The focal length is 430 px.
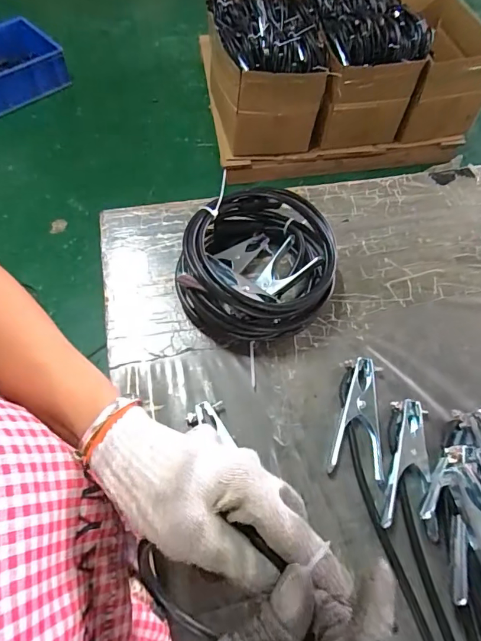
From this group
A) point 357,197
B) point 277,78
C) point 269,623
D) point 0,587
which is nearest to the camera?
point 0,587

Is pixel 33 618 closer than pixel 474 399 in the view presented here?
Yes

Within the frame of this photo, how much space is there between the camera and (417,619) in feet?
1.461

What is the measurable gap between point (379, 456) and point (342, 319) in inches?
6.73

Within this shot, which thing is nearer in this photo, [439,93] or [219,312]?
[219,312]

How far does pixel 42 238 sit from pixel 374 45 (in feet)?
4.176

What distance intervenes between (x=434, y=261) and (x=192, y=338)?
1.204 feet

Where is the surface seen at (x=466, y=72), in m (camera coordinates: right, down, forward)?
(0.735, -0.807, 1.277)

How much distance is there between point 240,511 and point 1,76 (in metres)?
2.120

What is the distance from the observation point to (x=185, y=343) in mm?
551

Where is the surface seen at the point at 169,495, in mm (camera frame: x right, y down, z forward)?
(-38, 93, 250)

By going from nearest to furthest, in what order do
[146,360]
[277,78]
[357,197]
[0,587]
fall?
1. [0,587]
2. [146,360]
3. [357,197]
4. [277,78]

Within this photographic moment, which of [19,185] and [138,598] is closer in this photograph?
[138,598]

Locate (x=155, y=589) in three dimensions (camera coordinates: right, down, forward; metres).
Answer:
(-0.067, 0.211, 0.377)

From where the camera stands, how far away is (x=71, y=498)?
0.255 meters

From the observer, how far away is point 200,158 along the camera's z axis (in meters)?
1.642

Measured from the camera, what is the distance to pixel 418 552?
46.2 centimetres

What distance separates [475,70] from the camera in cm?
128.0

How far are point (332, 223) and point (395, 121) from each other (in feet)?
3.395

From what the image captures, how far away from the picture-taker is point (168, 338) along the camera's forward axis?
0.554m

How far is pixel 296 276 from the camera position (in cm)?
54.1

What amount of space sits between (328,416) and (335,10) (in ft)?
4.385

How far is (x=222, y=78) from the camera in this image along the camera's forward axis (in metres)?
1.327
